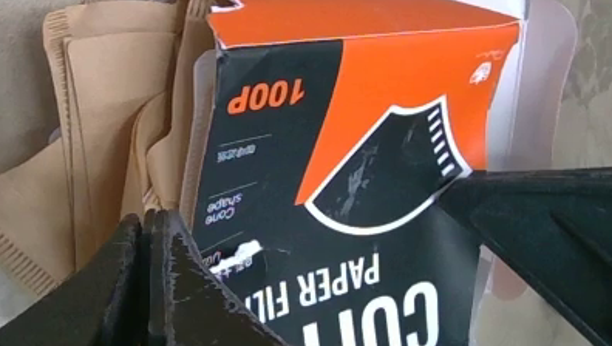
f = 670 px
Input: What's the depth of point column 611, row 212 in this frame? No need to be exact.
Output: 0.23 m
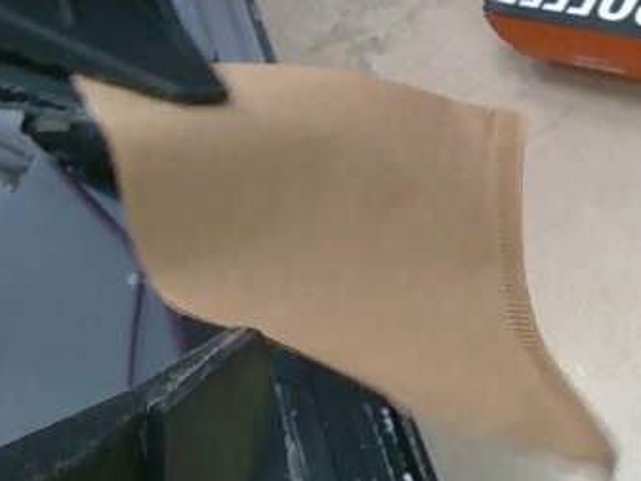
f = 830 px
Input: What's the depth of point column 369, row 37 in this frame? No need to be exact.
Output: 0.55 m
